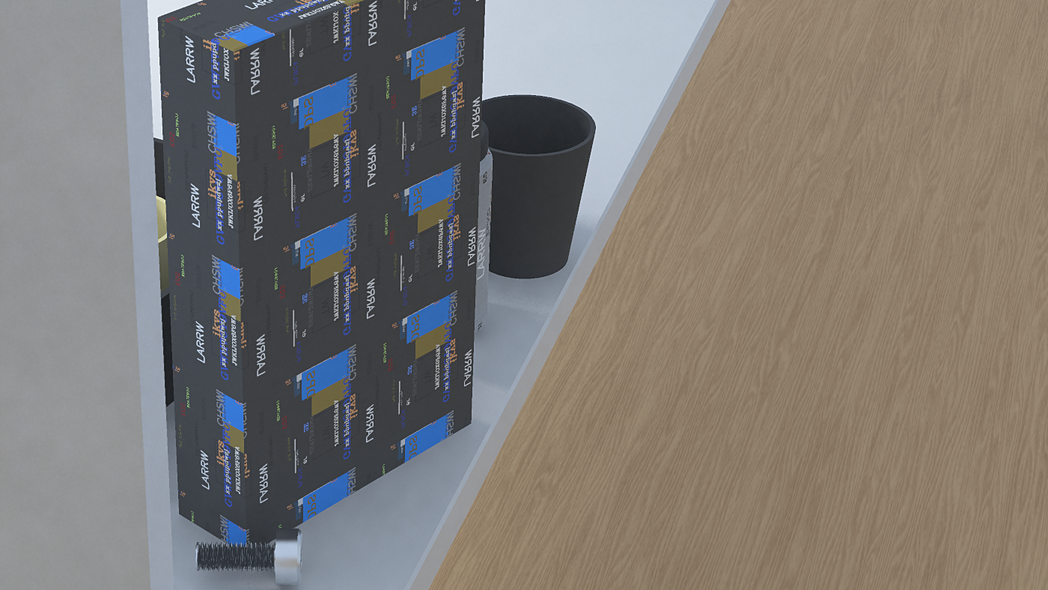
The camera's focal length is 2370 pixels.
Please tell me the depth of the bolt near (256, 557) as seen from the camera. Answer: 4.1 feet.
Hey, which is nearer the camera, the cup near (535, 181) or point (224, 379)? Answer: Point (224, 379).
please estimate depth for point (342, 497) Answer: 4.4 feet.
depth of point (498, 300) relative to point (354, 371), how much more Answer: 0.8 feet.
